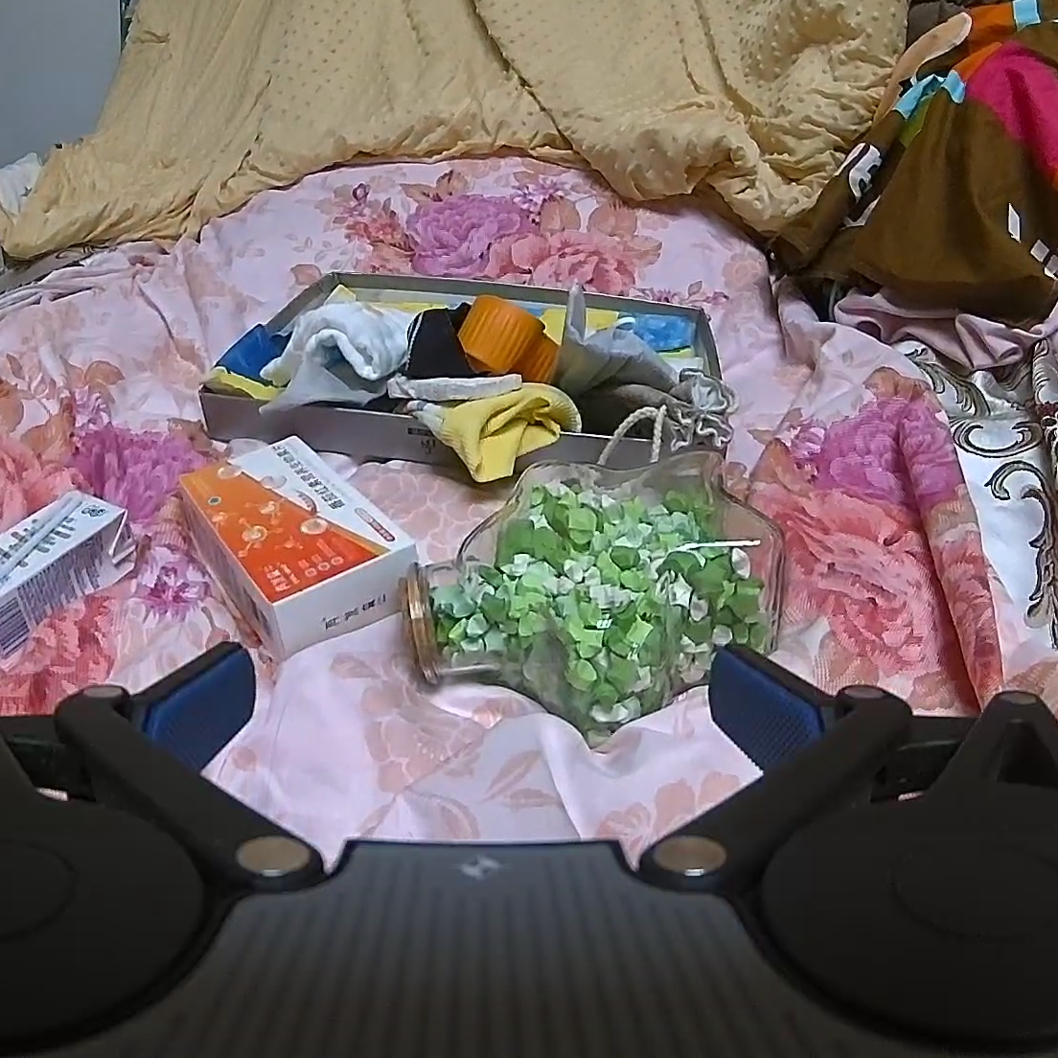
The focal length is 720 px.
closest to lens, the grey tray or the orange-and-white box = orange-and-white box
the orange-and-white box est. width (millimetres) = 87
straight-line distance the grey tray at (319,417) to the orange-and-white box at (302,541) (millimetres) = 142
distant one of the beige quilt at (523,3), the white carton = beige quilt
